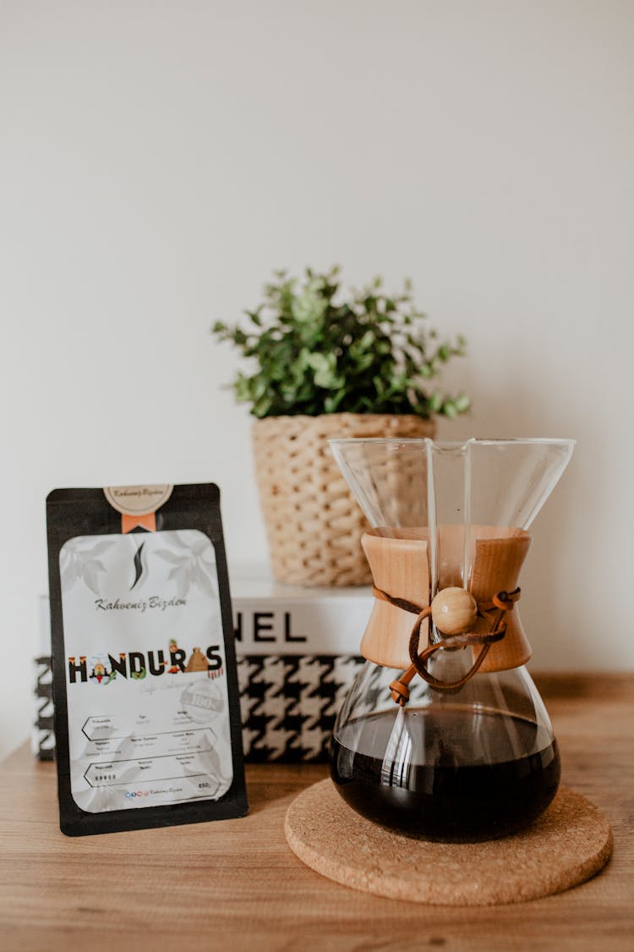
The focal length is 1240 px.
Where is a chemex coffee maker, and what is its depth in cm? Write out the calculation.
Position in the image: (448, 639)
Edge pixels: (445, 839), (450, 444)
Span in the image = √((450 - 445)² + (839 - 444)²) = 395 px
Physical span ≈ 21.5 cm
Distance = focal length × physical span / span in the image = 1240 × 21.5 / 395 = 67.5 cm
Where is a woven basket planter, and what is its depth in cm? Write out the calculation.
Position in the image: (318, 493)
Edge pixels: (303, 585), (330, 413)
Span in the image = √((330 - 303)² + (585 - 413)²) = 174 px
Physical span ≈ 12.3 cm
Distance = focal length × physical span / span in the image = 1240 × 12.3 / 174 = 87.7 cm
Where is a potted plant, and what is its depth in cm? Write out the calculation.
Position in the image: (326, 402)
Edge pixels: (300, 581), (337, 271)
Span in the image = √((337 - 300)² + (581 - 271)²) = 312 px
Physical span ≈ 22.3 cm
Distance = focal length × physical span / span in the image = 1240 × 22.3 / 312 = 88.6 cm
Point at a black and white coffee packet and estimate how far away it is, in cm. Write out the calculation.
Position in the image: (144, 657)
Edge pixels: (132, 487), (152, 823)
Span in the image = √((152 - 132)² + (823 - 487)²) = 337 px
Physical span ≈ 20.3 cm
Distance = focal length × physical span / span in the image = 1240 × 20.3 / 337 = 74.7 cm
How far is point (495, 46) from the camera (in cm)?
101.0
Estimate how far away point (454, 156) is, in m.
1.014
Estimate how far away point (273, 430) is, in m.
0.885
